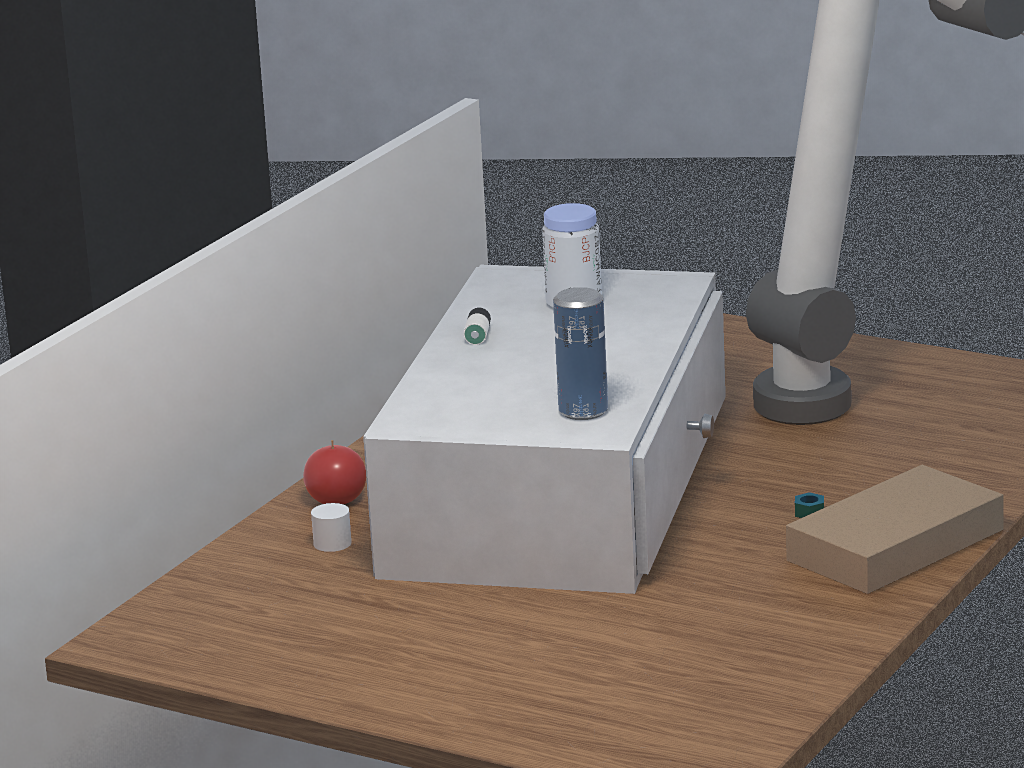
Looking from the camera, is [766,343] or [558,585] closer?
[558,585]

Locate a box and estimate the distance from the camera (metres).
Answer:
[894, 528], 3.566 metres

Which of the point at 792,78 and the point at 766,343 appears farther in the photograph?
the point at 792,78

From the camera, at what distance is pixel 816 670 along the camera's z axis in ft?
11.055

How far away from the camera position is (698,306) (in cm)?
385.8

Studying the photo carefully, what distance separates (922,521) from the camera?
3.579 m

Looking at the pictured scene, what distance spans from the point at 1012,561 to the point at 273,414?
1.436 meters

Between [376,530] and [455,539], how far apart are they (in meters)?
0.087

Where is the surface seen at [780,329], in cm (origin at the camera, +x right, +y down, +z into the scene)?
(31.3, -6.3, 391.2)

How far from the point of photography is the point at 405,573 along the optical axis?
360.4cm

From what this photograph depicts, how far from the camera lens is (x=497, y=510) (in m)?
3.550

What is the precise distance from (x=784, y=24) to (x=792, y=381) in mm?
2832

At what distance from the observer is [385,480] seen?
3.566 m

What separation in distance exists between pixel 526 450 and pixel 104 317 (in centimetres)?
52.5

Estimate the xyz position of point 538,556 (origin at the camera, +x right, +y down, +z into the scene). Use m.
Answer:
(0.028, 0.183, 3.560)

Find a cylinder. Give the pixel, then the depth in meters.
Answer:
[331, 527], 3.674 meters

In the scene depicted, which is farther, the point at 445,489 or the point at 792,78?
the point at 792,78

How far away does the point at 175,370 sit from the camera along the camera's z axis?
384.9cm

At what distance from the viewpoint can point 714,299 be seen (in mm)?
3917
